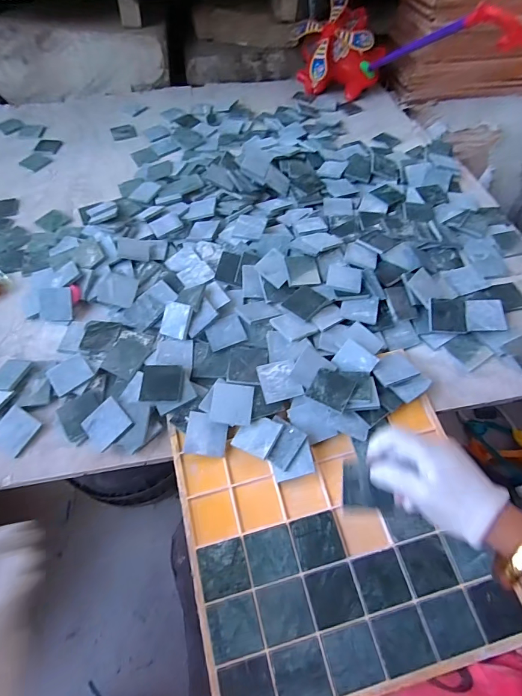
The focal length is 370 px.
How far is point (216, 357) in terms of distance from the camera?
500mm

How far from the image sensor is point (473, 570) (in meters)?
0.388

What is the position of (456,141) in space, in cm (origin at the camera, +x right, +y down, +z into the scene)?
(46.6, -49.2, 88.8)

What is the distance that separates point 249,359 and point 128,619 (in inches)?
27.19

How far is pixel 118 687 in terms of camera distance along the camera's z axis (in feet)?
2.381

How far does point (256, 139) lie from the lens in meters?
0.794

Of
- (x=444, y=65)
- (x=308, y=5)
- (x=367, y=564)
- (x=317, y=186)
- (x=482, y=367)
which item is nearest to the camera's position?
(x=367, y=564)

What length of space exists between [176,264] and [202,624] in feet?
1.603

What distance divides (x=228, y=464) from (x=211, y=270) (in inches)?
11.75

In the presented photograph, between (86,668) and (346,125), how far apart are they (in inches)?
50.33

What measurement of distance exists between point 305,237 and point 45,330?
16.88 inches

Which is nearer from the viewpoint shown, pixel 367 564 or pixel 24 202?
pixel 367 564

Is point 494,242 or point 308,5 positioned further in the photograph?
point 308,5

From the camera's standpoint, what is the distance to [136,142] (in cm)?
84.1

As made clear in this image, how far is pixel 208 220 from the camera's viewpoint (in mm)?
665

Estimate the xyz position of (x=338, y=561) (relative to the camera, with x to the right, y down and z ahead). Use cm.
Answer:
(8.2, 22.7, 39.7)

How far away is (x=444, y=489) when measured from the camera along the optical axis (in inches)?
12.24

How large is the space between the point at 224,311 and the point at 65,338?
245mm

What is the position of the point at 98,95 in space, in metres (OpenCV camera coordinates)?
(-0.414, -0.644, 0.953)

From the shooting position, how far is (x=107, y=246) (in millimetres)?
608

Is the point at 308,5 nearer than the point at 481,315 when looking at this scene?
No

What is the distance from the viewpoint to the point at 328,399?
17.41 inches

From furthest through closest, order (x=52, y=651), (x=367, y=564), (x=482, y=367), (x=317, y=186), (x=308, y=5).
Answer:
1. (x=308, y=5)
2. (x=52, y=651)
3. (x=317, y=186)
4. (x=482, y=367)
5. (x=367, y=564)
